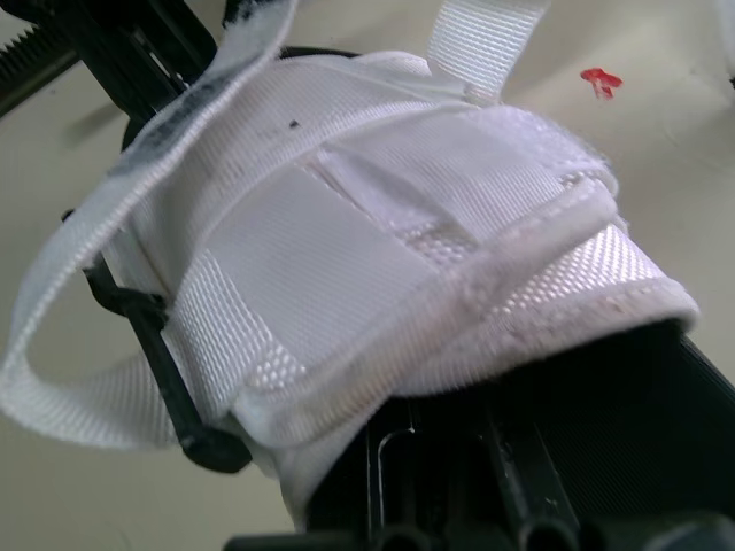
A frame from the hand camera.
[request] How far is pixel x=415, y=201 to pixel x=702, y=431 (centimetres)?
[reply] About 5.9cm apart.
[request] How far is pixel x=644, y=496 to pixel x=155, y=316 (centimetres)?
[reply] About 8.5cm apart.
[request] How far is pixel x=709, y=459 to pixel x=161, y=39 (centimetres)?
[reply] About 14.1cm apart.
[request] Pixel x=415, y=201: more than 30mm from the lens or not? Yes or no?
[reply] yes
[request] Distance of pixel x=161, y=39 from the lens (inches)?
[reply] Looks like 4.2in.
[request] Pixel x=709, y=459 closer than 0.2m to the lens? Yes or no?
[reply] yes
